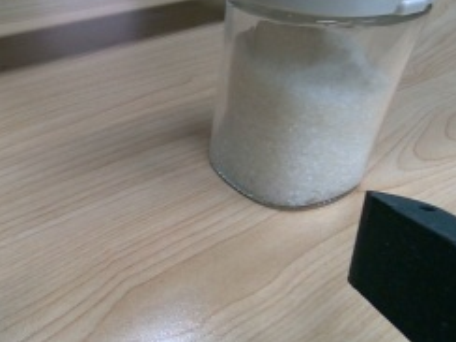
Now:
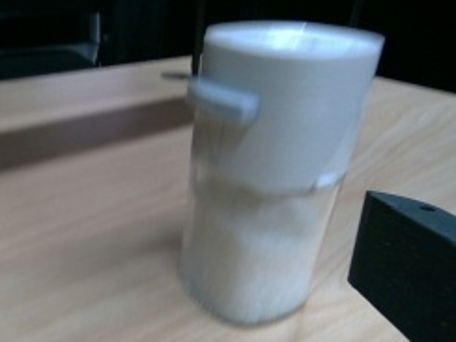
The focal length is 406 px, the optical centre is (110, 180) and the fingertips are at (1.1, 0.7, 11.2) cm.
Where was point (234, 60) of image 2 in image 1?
out of view
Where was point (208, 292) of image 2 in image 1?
[247, 173]
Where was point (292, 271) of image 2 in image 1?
[353, 137]
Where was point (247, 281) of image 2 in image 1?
[298, 151]
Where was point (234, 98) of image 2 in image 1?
out of view
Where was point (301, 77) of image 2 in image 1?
out of view
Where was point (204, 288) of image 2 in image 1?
[242, 169]
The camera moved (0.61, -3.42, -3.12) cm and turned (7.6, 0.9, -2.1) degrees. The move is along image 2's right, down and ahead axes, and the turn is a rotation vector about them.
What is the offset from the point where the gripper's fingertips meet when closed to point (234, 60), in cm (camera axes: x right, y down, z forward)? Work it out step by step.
In image 1: out of view, so can't triangulate
Depth ~ 15.6 cm
Right of the camera = (x - centre x) * depth / focal length = (234 - 110) * 15.6 / 406 = 4.8 cm
Down from the camera = (y - centre y) * depth / focal length = (60 - 180) * 15.6 / 406 = -4.6 cm
From the fingertips = (right, down, depth) - fingertips = (4.8, -4.6, 15.6) - (1.1, 0.7, 11.2) = (3.7, -5.3, 4.4) cm
Between the fingers? no
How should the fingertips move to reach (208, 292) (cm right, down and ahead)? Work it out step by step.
In image 1: (247, 173)
Lens distortion: small
Without the rotation = (247, 173) rotated by (-7.6, -0.9, 2.1) degrees = (240, 232)
Disparity in y = 232 - 292 = -60 px
Pixels from centre = 232 - 180 = 52 px
Depth = (focal length * move down - pixels from centre * move ahead) / disparity = (406 * (-3.42) - 52 * (-3.12)) / (-60) = (-1388.52 - (-162.24)) / (-60) = -1226.28 / (-60) = 20.4 cm
Right of the camera = (x - centre x) * depth / focal length = (208 - 110) * 20.4 / 406 = 4.9 cm
Down from the camera = (y - centre y) * depth / focal length = (292 - 180) * 20.4 / 406 = 5.6 cm
From the fingertips = (right, down, depth) - fingertips = (4.9, 5.6, 20.4) - (1.1, 0.7, 11.2) = (3.8, 4.9, 9.2) cm
Between the fingers? no
